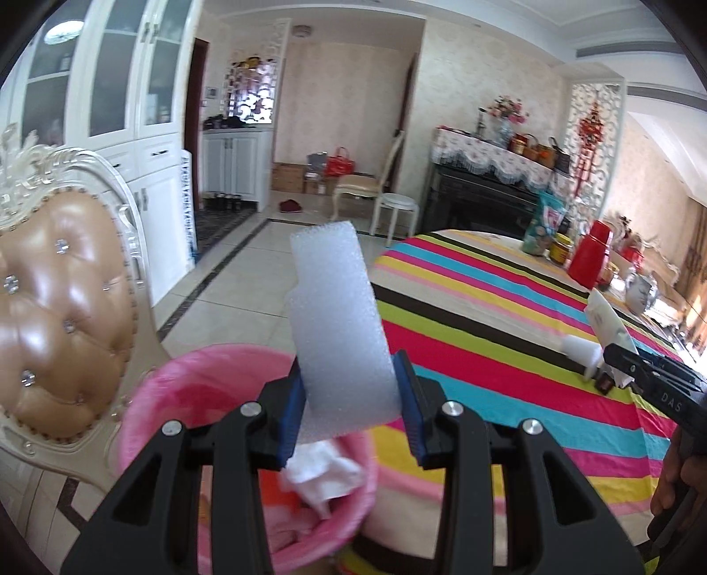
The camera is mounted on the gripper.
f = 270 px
Give me the depth of point (x=567, y=285).
=> 0.7 metres.
From where this photo was taken, how far away is the upright white foam strip @ (x=340, y=327)?
=> 0.1 metres.
Which sits further from the lens, point (x=322, y=153) or point (x=582, y=287)?
=> Point (x=322, y=153).
